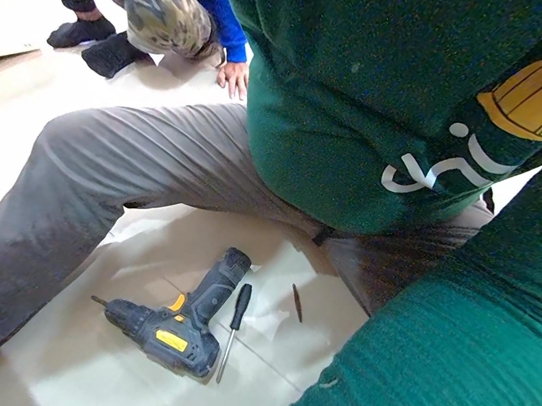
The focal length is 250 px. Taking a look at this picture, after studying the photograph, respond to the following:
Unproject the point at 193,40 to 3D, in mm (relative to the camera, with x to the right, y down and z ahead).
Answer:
(-209, -442, 688)

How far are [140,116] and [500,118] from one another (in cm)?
40.8

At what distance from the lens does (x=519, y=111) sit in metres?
0.150

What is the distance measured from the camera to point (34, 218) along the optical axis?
1.148 feet

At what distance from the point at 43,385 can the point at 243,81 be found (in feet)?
2.649

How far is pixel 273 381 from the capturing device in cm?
36.6

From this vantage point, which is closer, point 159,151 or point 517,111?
point 517,111

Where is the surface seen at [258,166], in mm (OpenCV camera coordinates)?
(-19, -56, 384)

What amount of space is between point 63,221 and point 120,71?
73.2 centimetres

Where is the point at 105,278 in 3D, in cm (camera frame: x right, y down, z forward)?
(-29.9, 13.7, 45.8)

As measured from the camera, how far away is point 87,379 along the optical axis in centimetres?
37.4

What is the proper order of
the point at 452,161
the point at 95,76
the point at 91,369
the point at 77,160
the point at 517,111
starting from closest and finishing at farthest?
the point at 517,111 → the point at 452,161 → the point at 77,160 → the point at 91,369 → the point at 95,76

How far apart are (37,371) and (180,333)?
213mm

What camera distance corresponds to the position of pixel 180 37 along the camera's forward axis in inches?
24.44

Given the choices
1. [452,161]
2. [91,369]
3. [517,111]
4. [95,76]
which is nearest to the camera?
[517,111]

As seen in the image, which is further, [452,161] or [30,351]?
[30,351]

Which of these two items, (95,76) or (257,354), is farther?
(95,76)

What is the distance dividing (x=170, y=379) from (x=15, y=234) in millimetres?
299

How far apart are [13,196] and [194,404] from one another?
1.270 ft

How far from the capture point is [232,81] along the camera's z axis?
786mm

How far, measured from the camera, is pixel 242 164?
39.4cm

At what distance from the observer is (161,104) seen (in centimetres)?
83.7

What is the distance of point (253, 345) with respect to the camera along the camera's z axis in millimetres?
392
